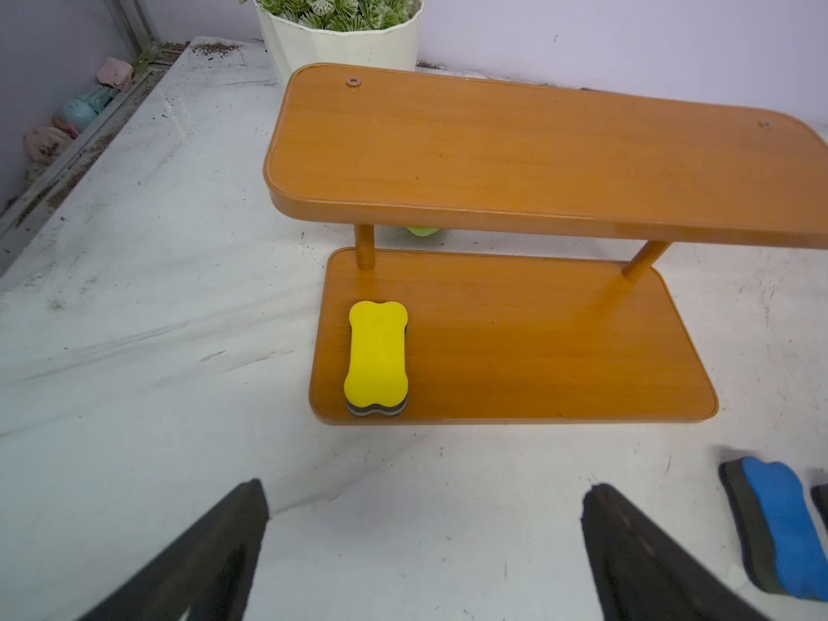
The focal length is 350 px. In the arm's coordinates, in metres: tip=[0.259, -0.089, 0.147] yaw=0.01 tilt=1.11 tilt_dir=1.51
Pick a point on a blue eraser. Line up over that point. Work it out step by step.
Blue eraser: pixel (787, 565)
Going straight down, the gripper lands at: (400, 543)
Offset right in the image ~ 0.218 m
Offset up in the image ~ -0.011 m
Image right, in the arm's axes = (cos(yaw), sin(yaw)) = (cos(0.01), sin(0.01)) = (1.000, 0.010)
Image up, in the arm's axes = (-sin(yaw), cos(yaw)) = (-0.010, 1.000)
Move = offset right * image right + offset up * image up = 0.218 * (1.000, 0.010) + (-0.011) * (-0.010, 1.000) = (0.218, -0.009) m
Goal = tip + move = (0.259, -0.089) + (0.218, -0.009) = (0.477, -0.098) m
Distance to move = sqrt(0.218**2 + (-0.009)**2) = 0.218 m
Lined up already (within 0.02 m)? 0.218 >= 0.02, so no
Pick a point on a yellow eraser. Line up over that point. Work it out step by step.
Yellow eraser: pixel (376, 384)
Going straight down, the gripper lands at: (400, 543)
Offset right in the image ~ -0.020 m
Offset up in the image ~ 0.075 m
Image right, in the arm's axes = (cos(yaw), sin(yaw)) = (cos(0.01), sin(0.01)) = (1.000, 0.010)
Image up, in the arm's axes = (-sin(yaw), cos(yaw)) = (-0.010, 1.000)
Move = offset right * image right + offset up * image up = -0.020 * (1.000, 0.010) + 0.075 * (-0.010, 1.000) = (-0.021, 0.075) m
Goal = tip + move = (0.259, -0.089) + (-0.021, 0.075) = (0.238, -0.014) m
Distance to move = sqrt((-0.021)**2 + 0.075**2) = 0.078 m
Lined up already (within 0.02 m)? 0.078 >= 0.02, so no
